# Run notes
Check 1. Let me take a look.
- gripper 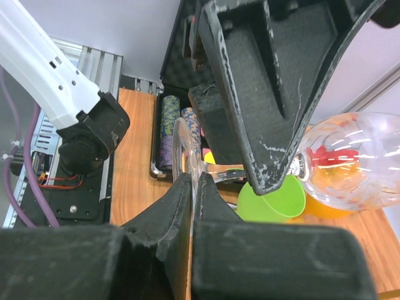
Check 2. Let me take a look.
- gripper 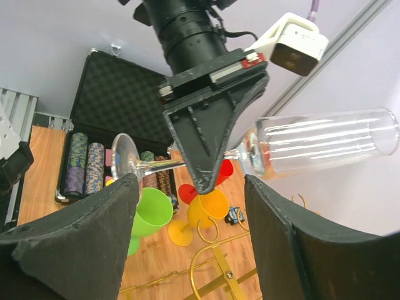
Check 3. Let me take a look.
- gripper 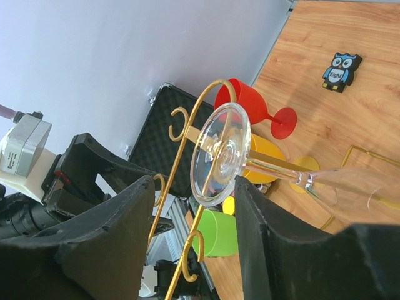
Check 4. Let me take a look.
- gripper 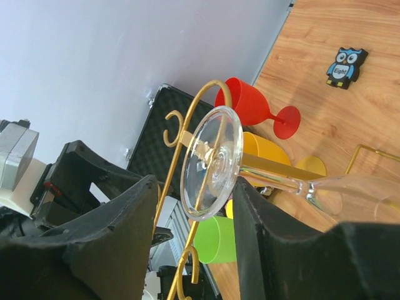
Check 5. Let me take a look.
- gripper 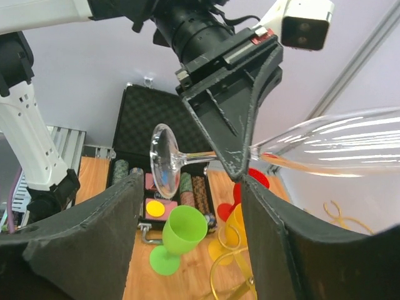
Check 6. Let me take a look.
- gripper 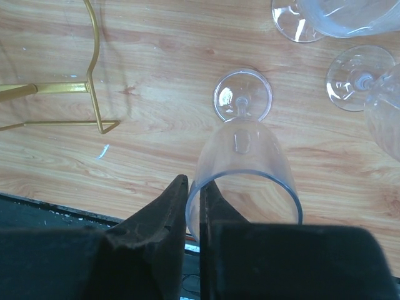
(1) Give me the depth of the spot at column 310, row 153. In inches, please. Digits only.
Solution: 12.7
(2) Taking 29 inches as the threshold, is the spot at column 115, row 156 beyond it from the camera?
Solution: No
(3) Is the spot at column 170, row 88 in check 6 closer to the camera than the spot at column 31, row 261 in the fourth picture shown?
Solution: No
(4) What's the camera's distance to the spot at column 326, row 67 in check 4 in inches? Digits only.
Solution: 20.7
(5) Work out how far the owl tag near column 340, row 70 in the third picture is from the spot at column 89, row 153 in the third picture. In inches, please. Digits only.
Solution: 17.9
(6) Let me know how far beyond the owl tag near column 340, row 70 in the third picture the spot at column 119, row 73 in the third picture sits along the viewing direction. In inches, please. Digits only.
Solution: 7.8
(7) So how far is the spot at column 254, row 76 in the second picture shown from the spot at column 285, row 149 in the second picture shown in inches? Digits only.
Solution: 2.7
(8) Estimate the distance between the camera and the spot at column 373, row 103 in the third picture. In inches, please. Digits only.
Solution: 17.5
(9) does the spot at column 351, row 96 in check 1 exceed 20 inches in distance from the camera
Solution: Yes
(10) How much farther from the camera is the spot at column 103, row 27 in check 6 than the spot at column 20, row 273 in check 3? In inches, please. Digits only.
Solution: 10.2
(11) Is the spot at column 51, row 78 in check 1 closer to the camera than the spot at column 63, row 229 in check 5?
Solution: No
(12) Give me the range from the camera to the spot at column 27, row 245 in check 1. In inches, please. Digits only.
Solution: 1.3
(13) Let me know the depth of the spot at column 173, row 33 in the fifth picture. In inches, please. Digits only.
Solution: 10.7
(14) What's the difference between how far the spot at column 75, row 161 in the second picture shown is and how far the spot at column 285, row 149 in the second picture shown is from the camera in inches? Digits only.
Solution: 15.7
